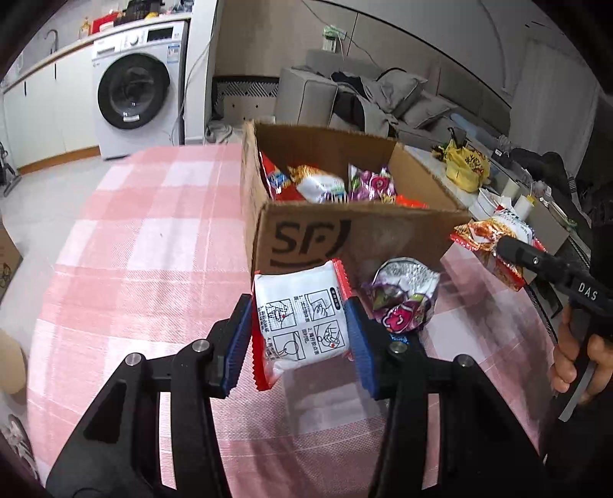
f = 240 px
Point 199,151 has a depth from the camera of forty-seven centimetres.
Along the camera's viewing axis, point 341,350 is twelve centimetres out.
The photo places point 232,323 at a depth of nine centimetres.
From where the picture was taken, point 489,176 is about one hundred twelve centimetres away.
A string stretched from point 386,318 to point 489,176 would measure one hundred fifty-six centimetres.
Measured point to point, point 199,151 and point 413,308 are fifty-one centimetres apart.
